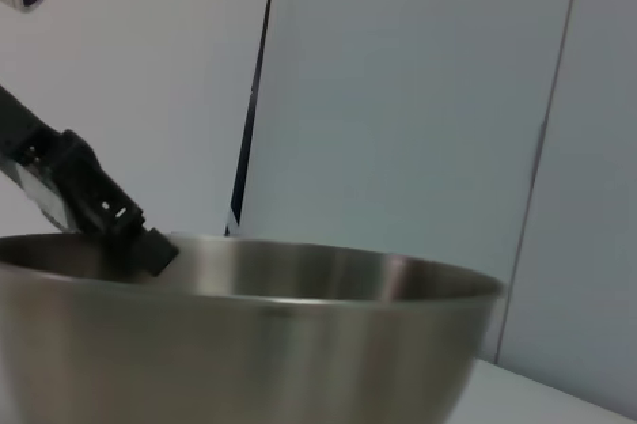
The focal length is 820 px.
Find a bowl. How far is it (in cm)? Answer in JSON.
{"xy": [237, 392], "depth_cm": 27.7}
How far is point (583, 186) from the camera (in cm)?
64.1
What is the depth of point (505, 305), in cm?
69.8
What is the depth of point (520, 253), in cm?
68.5
